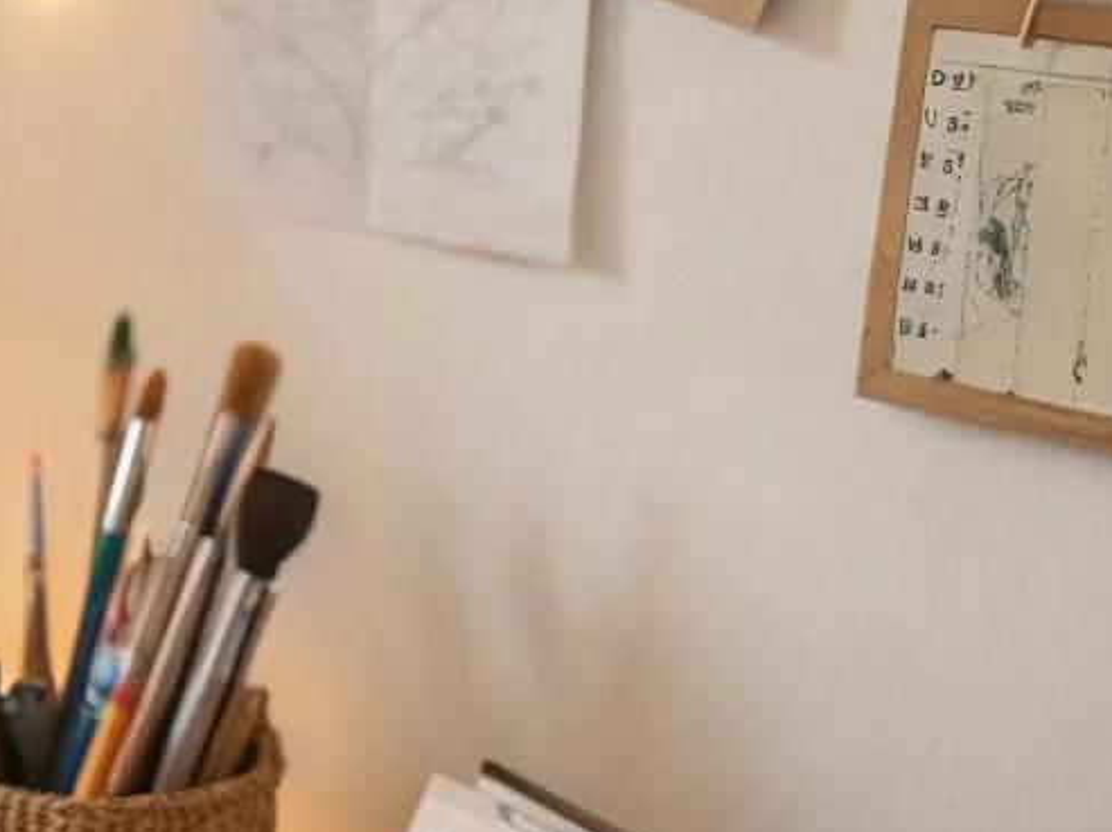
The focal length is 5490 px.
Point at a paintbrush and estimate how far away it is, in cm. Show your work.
Position in the image: (179, 560)
Edges: (109, 792), (260, 341)
Apparent span = √((260 - 109)² + (792 - 341)²) = 476 px
Physical span ≈ 15.2 cm
Distance from the camera = focal length · physical span / apparent span = 5490 · 15.2 / 476 = 175.3 cm
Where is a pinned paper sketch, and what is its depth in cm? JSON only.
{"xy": [375, 30], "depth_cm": 175.8}
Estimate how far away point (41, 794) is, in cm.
176.7
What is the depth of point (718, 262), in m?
1.688
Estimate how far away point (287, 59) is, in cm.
178.7
